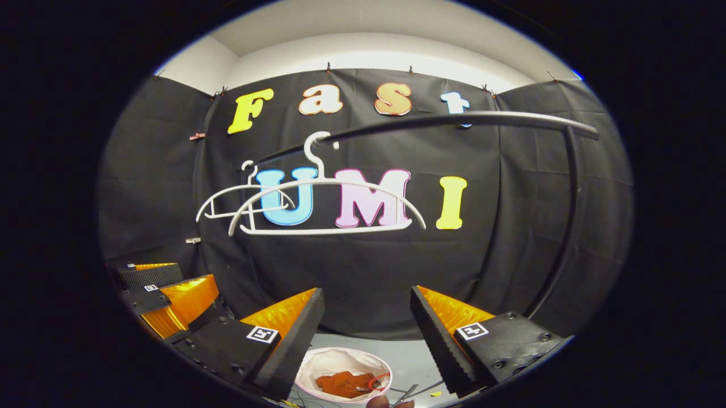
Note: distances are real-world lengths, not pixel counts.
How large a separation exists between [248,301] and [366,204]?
1.02 meters

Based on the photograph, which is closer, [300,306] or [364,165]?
[300,306]

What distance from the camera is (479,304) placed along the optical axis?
0.92m

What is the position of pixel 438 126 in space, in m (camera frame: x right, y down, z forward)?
(0.086, -0.109, 0.179)

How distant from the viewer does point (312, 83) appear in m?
0.78

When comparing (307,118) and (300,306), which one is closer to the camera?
(300,306)

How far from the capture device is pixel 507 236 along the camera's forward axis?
84.8 centimetres

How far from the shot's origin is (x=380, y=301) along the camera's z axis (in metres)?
0.95

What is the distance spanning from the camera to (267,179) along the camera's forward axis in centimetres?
82.1

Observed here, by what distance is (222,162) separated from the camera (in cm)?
74.5

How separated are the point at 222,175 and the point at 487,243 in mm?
1619

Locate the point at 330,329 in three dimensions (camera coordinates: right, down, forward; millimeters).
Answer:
(-241, 970, 998)

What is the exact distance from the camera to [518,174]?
2.586 feet

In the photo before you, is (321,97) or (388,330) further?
(388,330)

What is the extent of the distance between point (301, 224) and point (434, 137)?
0.85 m

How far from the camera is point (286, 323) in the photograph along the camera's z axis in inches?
3.33

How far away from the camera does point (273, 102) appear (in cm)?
76.9

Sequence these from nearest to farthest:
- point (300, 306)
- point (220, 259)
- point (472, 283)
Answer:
point (300, 306) → point (220, 259) → point (472, 283)

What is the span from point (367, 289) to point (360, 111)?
109.4 cm

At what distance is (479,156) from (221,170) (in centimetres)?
146.6

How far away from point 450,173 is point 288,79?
1149 millimetres

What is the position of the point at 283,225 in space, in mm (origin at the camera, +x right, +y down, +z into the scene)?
(-412, 95, 848)

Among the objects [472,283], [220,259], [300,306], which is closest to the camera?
[300,306]
